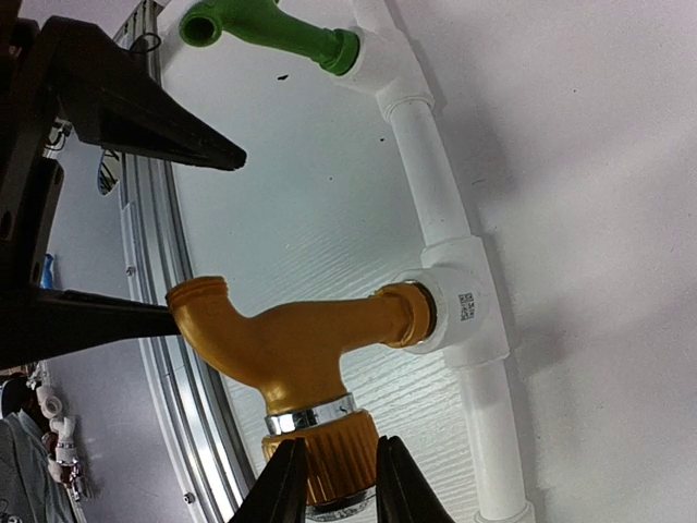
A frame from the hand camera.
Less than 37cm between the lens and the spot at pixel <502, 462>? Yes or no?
Yes
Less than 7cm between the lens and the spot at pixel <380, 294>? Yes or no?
No
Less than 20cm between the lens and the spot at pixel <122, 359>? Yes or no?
No
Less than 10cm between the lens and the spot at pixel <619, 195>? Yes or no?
No
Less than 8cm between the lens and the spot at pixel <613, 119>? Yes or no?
No
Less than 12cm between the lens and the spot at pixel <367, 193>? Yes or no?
No
